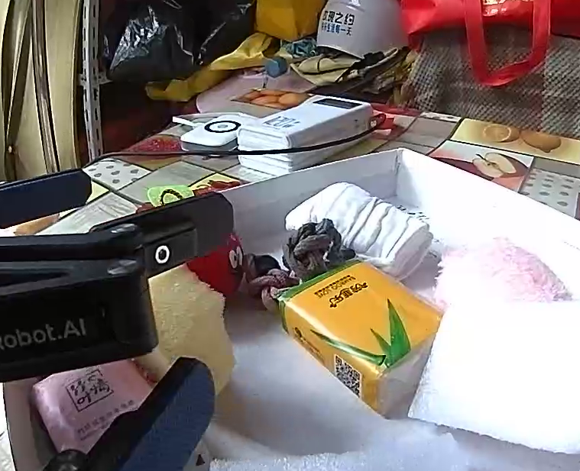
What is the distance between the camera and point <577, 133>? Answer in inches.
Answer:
I'd say 23.0 in.
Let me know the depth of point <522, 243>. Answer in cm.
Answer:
Roughly 27.1 cm from the viewpoint.
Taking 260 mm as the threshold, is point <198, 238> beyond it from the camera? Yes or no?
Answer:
no
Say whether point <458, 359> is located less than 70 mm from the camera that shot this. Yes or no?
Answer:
no
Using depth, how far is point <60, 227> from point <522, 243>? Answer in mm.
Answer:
Just about 352 mm.
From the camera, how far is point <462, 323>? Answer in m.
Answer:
The depth is 0.175 m.
